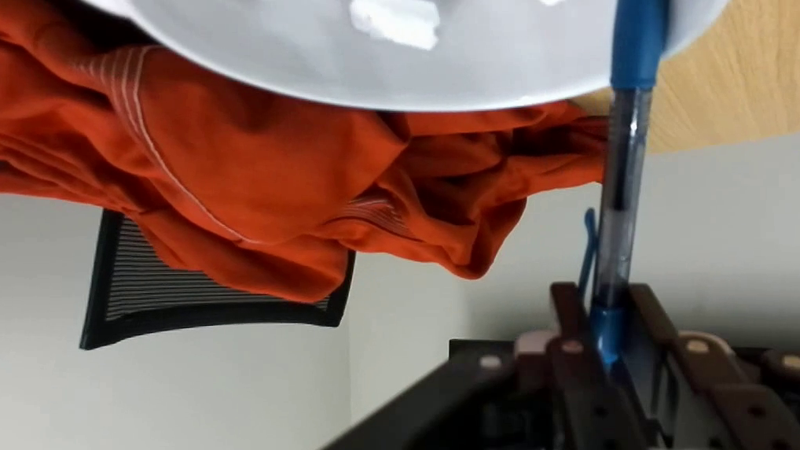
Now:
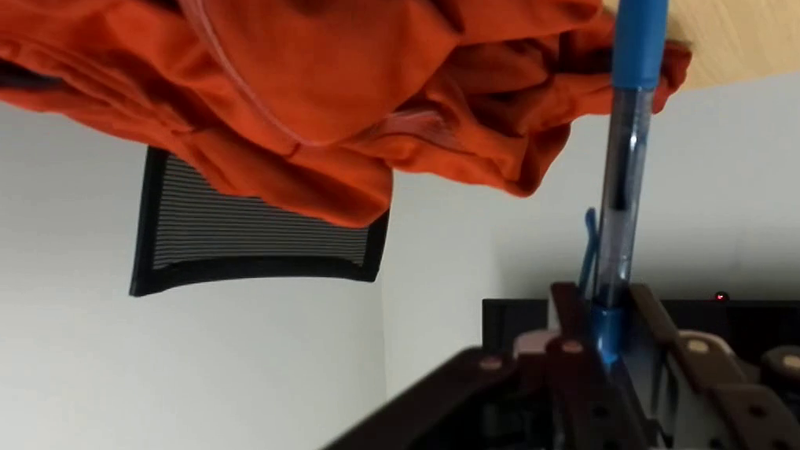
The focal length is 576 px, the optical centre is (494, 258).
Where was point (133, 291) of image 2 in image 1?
[83, 344]
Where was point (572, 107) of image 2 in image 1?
[526, 185]
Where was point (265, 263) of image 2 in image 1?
[226, 311]
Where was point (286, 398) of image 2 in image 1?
[248, 442]
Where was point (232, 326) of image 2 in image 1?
[192, 369]
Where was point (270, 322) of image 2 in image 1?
[233, 363]
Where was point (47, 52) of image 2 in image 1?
out of view
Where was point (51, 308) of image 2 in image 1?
[0, 354]
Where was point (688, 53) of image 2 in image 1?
hidden
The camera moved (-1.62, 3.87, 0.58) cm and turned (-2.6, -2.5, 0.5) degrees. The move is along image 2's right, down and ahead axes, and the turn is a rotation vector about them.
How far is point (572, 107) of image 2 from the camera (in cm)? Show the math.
In image 1: (526, 185)
Lens distortion: small
With the camera's turn undone = (526, 185) rotated by (2.6, 2.5, -0.5) degrees = (551, 158)
Shift in y = 158 - 107 = 51 px
Pixels from centre = 158 - 258 = -100 px
Depth = (focal length × move down - pixels from centre × move ahead) / shift = (576 × 3.87 - (-100) × 0.58) / 51 = (2229.12 - (-58)) / 51 = 2287.12 / 51 = 44.8 cm
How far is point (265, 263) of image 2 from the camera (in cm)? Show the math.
In image 1: (226, 311)
Lens distortion: small
With the camera's turn undone = (226, 311) rotated by (2.6, 2.5, -0.5) degrees = (257, 286)
Shift in y = 286 - 263 = 23 px
Pixels from centre = 286 - 258 = 28 px
Depth = (focal length × move down - pixels from centre × move ahead) / shift = (576 × 3.87 - 28 × 0.58) / 23 = (2229.12 - 16.24) / 23 = 2212.88 / 23 = 96.2 cm
